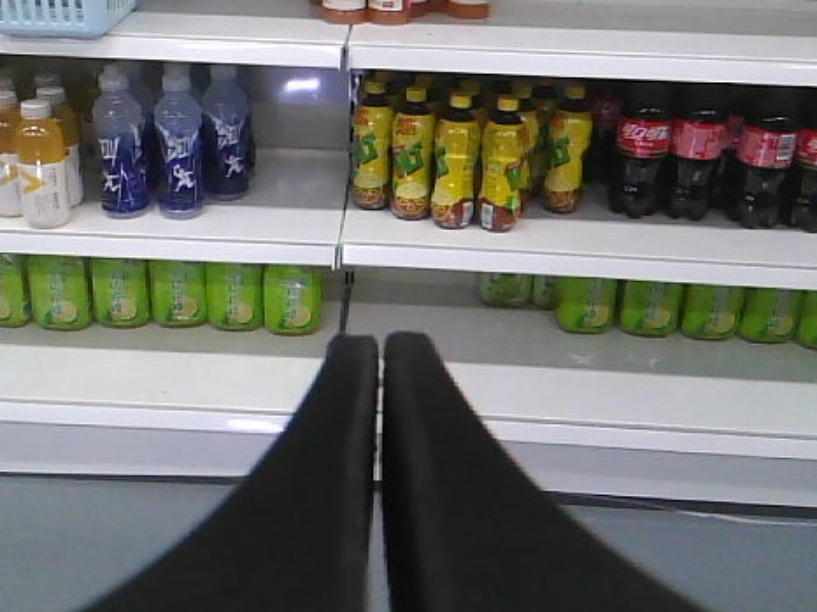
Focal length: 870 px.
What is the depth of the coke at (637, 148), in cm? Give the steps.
Actual size ≈ 7.3 cm
Endpoints: (617, 145), (666, 153)
Apparent size = sqrt((666 - 617)^2 + (153 - 145)^2) = 50 px
Depth = focal length * actual size / apparent size = 870 * 7.3 / 50 = 127.0 cm
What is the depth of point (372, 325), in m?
1.52
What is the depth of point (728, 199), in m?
1.38
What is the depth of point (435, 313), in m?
1.56
